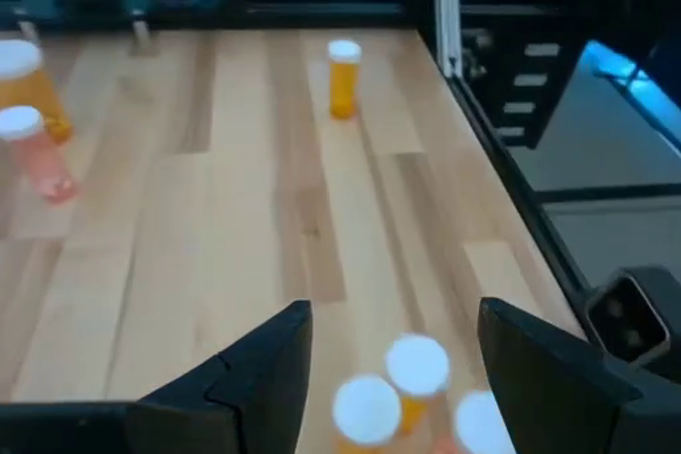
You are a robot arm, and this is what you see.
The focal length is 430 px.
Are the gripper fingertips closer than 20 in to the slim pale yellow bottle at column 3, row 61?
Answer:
yes
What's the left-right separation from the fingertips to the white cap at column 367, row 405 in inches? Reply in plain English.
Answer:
Measured left/right from the fingertips, the white cap at column 367, row 405 sits 0.2 in to the left.
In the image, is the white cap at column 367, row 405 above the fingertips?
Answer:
No.
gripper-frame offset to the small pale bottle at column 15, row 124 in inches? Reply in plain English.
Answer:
The TCP reaches the small pale bottle at column 15, row 124 after a tool-frame translation of 8.5 in to the left, 1.4 in up and 6.6 in forward.
